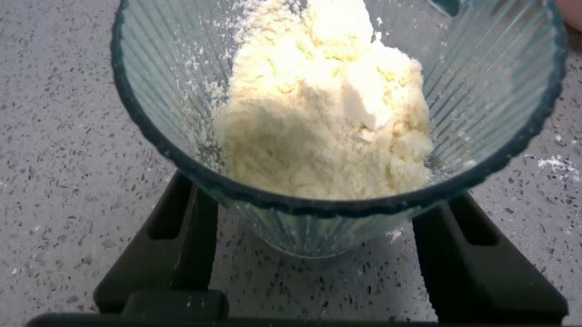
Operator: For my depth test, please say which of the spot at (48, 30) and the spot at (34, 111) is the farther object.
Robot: spot at (48, 30)
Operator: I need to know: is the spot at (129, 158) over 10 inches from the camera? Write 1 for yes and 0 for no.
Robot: 0
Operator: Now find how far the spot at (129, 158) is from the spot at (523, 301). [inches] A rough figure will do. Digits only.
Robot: 7
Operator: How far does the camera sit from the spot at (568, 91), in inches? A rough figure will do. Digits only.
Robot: 7
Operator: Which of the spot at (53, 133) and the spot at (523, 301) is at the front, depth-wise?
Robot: spot at (523, 301)
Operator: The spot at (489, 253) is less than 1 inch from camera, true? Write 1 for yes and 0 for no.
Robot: 0
